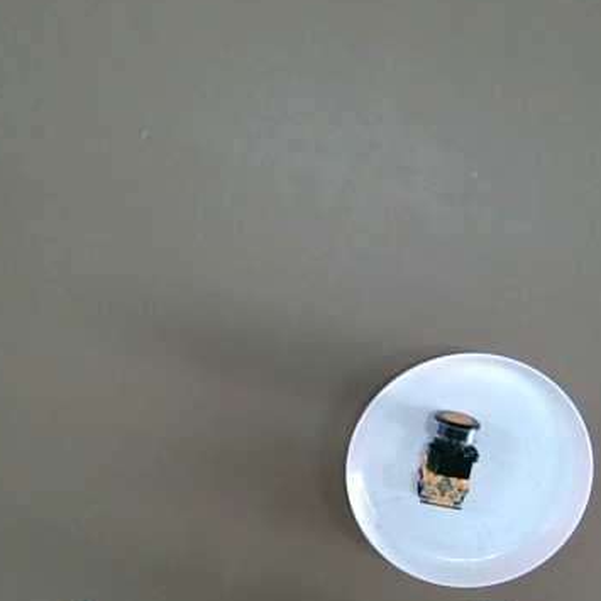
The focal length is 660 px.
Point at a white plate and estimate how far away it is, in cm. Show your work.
Pixel: (529, 493)
Edge pixels: (346, 470), (591, 470)
Apparent size = 591 - 346 = 245 px
Real size ≈ 18.6 cm
Depth = focal length * real size / apparent size = 660 * 18.6 / 245 = 50.1 cm
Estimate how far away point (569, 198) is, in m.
0.470
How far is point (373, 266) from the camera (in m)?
0.485
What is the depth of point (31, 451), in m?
0.524
